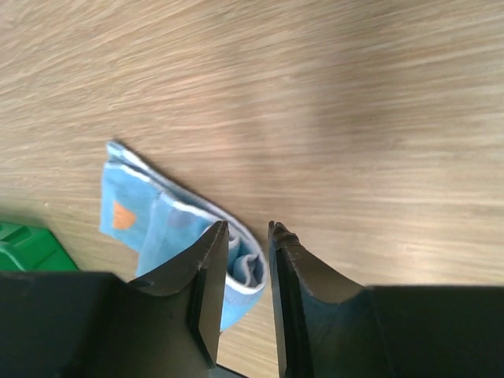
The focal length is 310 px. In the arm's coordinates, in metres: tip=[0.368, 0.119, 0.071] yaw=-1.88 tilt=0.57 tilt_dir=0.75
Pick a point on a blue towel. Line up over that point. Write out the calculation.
Blue towel: pixel (158, 218)
Where the gripper would land: (294, 172)
Gap right in the image ≈ -0.115 m
Gap up in the image ≈ -0.074 m
Image right, in the arm's axes = (cos(yaw), sin(yaw)) = (cos(-1.88), sin(-1.88)) = (-0.304, -0.953)
Image up, in the arm's axes = (-sin(yaw), cos(yaw)) = (0.953, -0.304)
Move = gap right · image right + gap up · image up = -0.115 · (-0.304, -0.953) + (-0.074) · (0.953, -0.304) = (-0.036, 0.132) m
Target = tip + move = (0.368, 0.119) + (-0.036, 0.132) = (0.332, 0.251) m
Distance to move = √((-0.036)² + 0.132²) = 0.137 m
Lined up before moving (within 0.02 m)? 0.137 ≥ 0.02, so no
